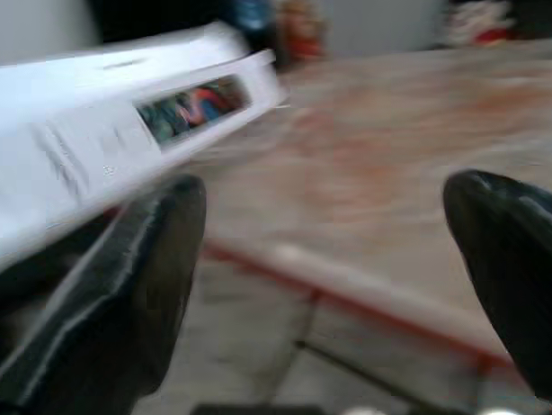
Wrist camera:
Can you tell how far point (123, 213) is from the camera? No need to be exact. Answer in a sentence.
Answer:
From the lens, point (123, 213) is about 0.07m away.
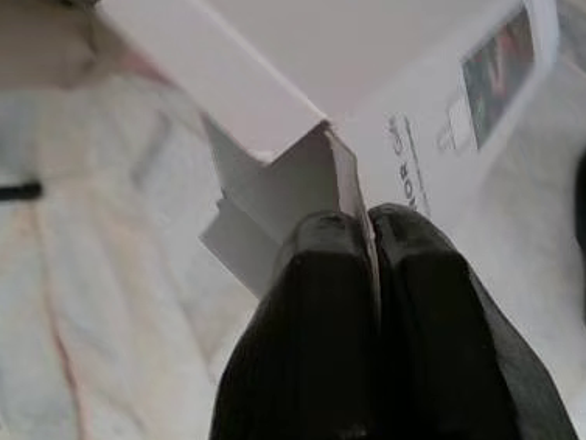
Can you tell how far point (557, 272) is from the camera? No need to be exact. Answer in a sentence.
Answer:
From the lens, point (557, 272) is about 0.62m away.
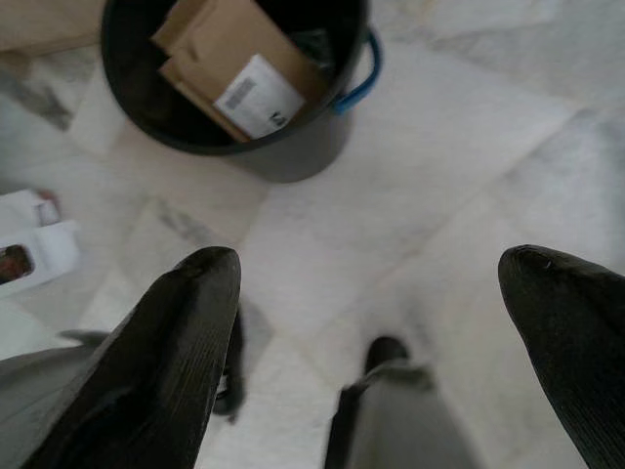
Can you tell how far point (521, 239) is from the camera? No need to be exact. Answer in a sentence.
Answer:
From the lens, point (521, 239) is about 0.60m away.
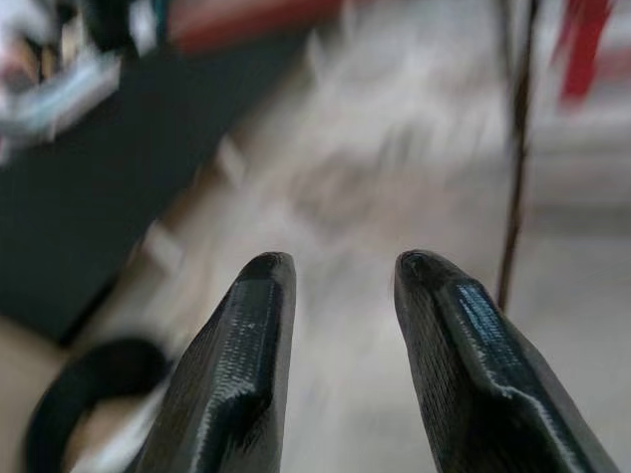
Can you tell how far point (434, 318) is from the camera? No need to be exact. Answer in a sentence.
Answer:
From the lens, point (434, 318) is about 0.07m away.
